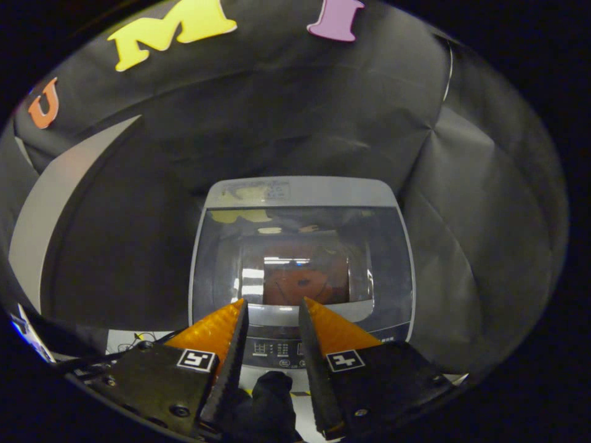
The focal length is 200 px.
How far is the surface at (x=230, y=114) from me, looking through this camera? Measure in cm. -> 41.1 cm
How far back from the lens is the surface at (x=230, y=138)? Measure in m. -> 0.485 m
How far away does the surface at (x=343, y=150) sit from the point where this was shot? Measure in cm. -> 54.5 cm
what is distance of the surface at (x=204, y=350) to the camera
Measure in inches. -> 2.8 in
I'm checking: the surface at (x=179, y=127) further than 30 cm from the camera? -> Yes
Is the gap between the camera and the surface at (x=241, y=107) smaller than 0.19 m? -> No
